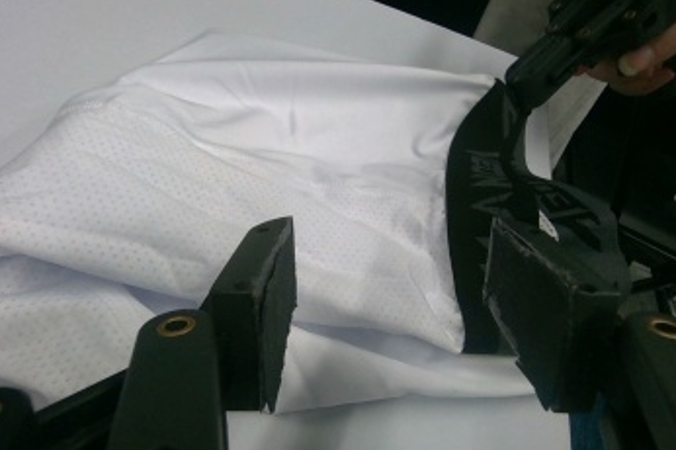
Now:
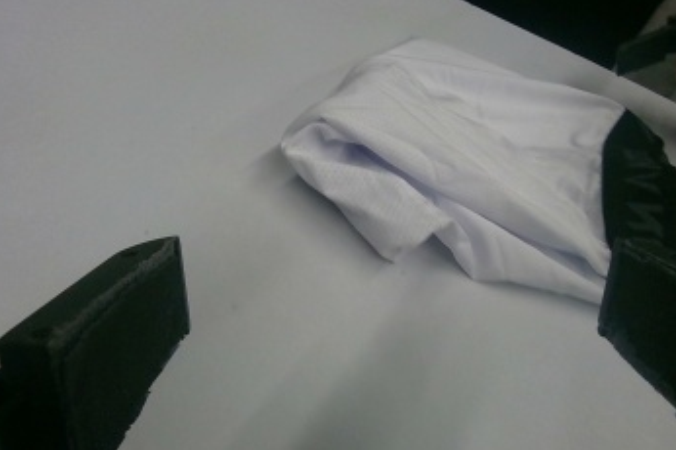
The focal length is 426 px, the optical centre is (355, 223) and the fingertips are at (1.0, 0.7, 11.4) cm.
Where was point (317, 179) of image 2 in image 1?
out of view
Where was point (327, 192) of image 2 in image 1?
out of view
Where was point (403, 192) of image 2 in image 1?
[115, 328]
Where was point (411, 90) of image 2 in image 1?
[150, 131]
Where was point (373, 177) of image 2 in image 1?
[67, 310]
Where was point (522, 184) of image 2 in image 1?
[336, 241]
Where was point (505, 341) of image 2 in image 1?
out of view
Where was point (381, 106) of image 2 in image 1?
[76, 181]
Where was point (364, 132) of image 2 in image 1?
[35, 240]
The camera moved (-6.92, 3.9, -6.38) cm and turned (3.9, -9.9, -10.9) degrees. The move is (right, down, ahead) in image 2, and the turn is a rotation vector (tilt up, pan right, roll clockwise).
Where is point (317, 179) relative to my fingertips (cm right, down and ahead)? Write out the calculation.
Same point in image 1: out of view, so can't triangulate
Estimated depth ≈ 18.4 cm
Right of the camera = (x - centre x) · depth / focal length = (317 - 355) · 18.4 / 426 = -1.6 cm
Down from the camera = (y - centre y) · depth / focal length = (179 - 223) · 18.4 / 426 = -1.9 cm
From the fingertips = (right, down, depth) - fingertips = (-1.6, -1.9, 18.4) - (1.0, 0.7, 11.4) = (-2.6, -2.6, 7.0) cm
If I closed now, would that point be between the fingertips? no
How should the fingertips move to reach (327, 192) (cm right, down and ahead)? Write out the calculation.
Same point in image 1: out of view, so can't triangulate
Estimated depth ≈ 18.3 cm
Right of the camera = (x - centre x) · depth / focal length = (327 - 355) · 18.3 / 426 = -1.2 cm
Down from the camera = (y - centre y) · depth / focal length = (192 - 223) · 18.3 / 426 = -1.3 cm
From the fingertips = (right, down, depth) - fingertips = (-1.2, -1.3, 18.3) - (1.0, 0.7, 11.4) = (-2.2, -2.0, 6.9) cm
If I closed now, would that point be between the fingertips? no
